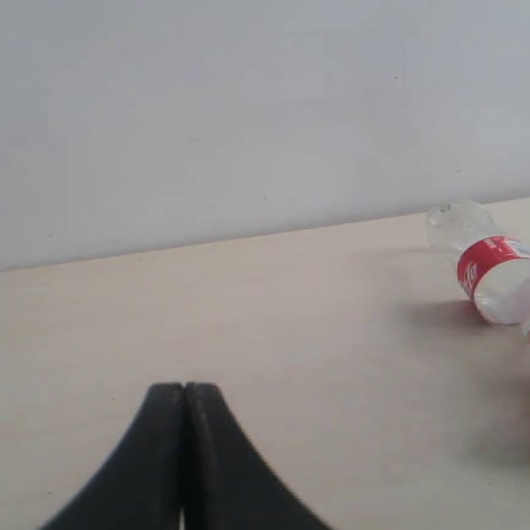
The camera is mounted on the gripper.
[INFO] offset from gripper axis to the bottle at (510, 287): Right by 25.5 cm / down by 11.1 cm.
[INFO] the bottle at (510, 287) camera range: 47.8 cm.
